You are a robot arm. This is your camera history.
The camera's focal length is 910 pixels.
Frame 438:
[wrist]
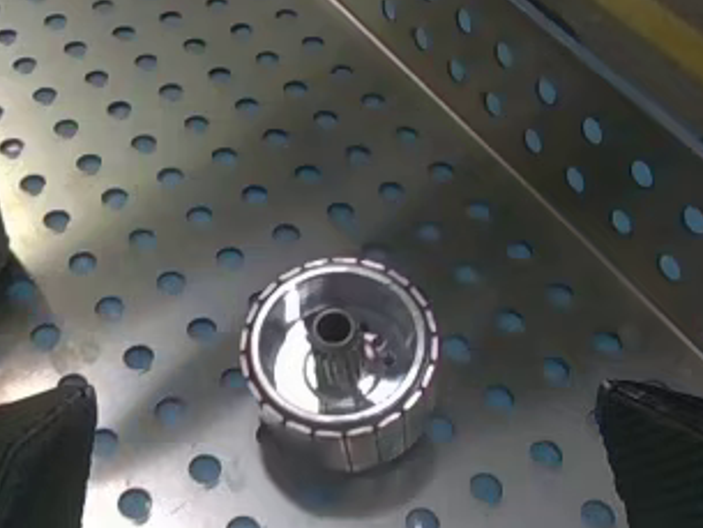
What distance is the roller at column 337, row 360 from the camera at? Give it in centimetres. 16.1 cm
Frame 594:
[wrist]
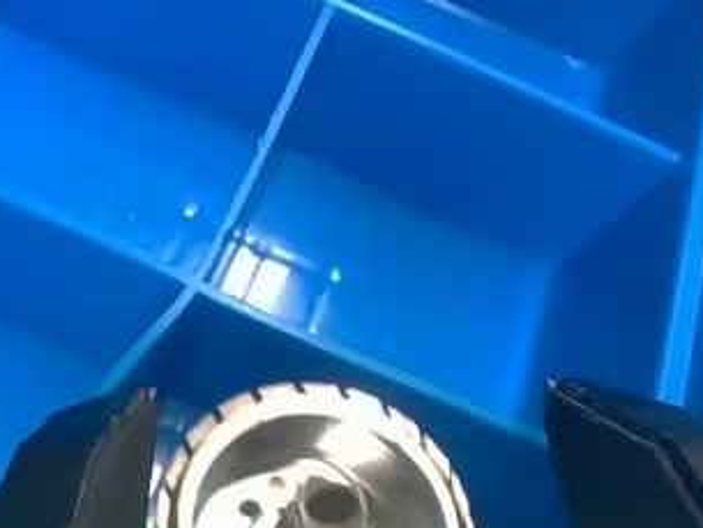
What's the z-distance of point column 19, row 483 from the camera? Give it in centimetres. 7.8 cm
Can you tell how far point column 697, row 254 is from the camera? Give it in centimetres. 13.5 cm
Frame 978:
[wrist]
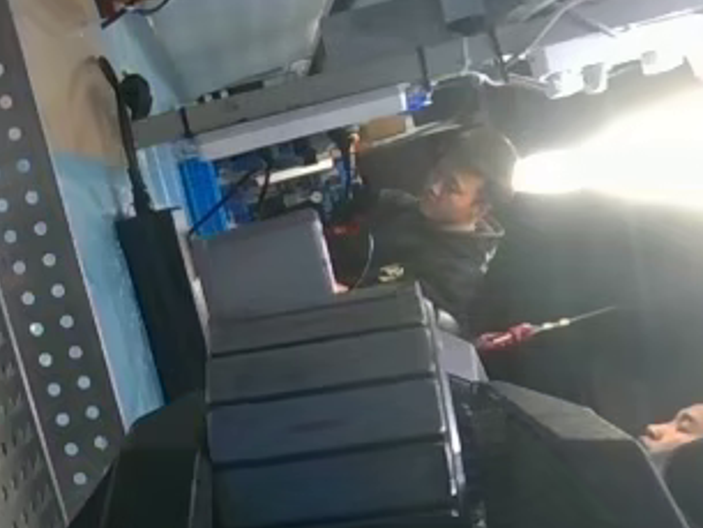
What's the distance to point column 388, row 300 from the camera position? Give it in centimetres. 9.6 cm
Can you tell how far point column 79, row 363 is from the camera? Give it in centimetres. 40.9 cm
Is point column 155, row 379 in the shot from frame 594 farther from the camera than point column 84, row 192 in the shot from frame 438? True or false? False
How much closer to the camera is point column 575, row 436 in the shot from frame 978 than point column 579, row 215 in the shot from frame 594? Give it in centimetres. 7.7 cm
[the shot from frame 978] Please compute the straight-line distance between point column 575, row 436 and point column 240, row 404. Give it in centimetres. 3.2 cm
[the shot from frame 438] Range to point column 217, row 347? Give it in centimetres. 18.5 cm
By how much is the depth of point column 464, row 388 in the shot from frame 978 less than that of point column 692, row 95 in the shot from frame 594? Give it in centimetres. 6.1 cm
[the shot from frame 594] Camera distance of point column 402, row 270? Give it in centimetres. 16.0 cm
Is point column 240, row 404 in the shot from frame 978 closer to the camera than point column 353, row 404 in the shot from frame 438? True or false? True
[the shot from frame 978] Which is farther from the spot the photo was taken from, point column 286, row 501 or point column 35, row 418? Point column 35, row 418
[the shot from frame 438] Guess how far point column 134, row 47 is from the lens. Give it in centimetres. 24.8 cm
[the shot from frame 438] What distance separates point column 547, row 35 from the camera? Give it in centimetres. 21.0 cm
